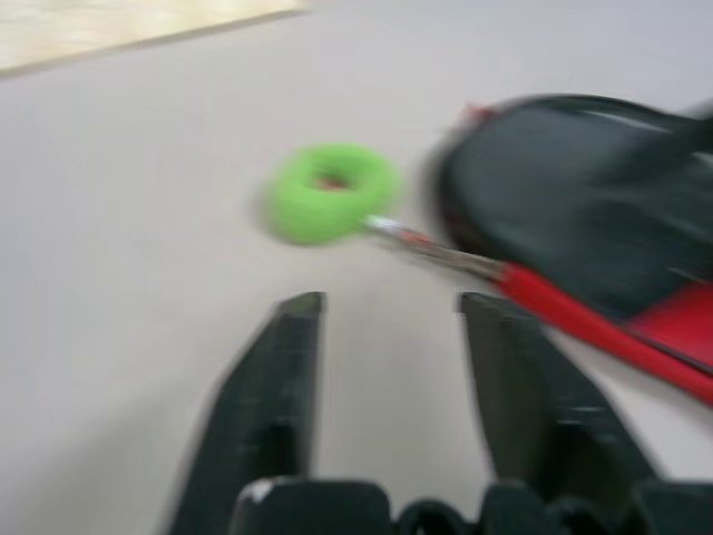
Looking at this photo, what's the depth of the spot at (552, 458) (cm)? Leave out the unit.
7.4

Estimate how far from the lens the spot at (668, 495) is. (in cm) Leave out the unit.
5.8

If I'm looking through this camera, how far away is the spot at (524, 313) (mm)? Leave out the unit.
89

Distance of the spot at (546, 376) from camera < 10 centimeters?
yes

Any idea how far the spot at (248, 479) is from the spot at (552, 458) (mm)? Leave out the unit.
50

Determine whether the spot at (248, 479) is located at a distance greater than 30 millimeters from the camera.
yes

